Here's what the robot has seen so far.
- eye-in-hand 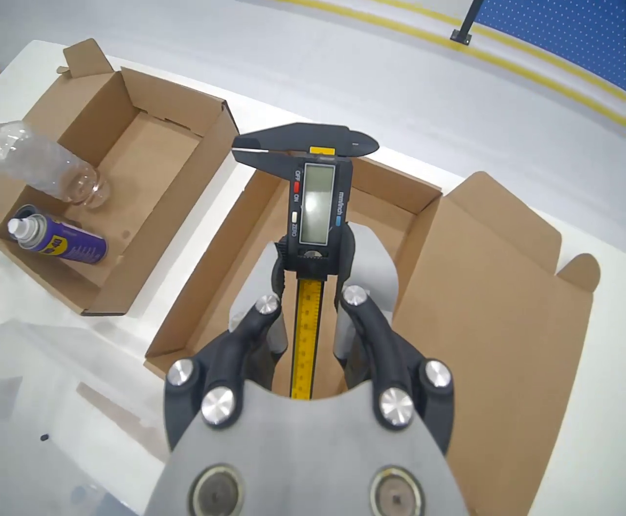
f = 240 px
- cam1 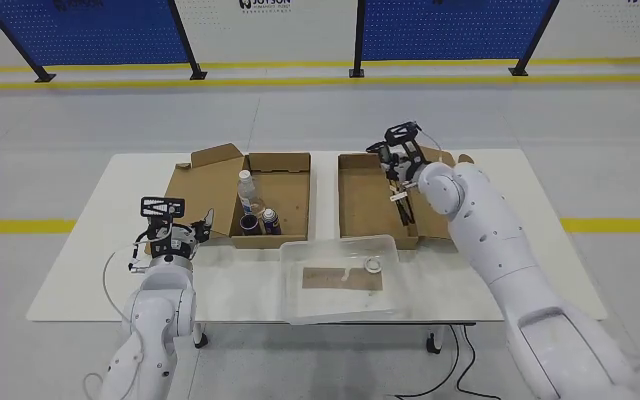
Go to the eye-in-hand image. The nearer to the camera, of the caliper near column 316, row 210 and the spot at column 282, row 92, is the caliper near column 316, row 210.
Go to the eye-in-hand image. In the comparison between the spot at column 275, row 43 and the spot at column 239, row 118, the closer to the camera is the spot at column 239, row 118.
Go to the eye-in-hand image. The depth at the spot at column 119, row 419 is 27.6cm.
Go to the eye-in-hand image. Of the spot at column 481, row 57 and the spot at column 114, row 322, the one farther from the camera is the spot at column 481, row 57.
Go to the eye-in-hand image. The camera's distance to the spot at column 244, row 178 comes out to 35.6cm.
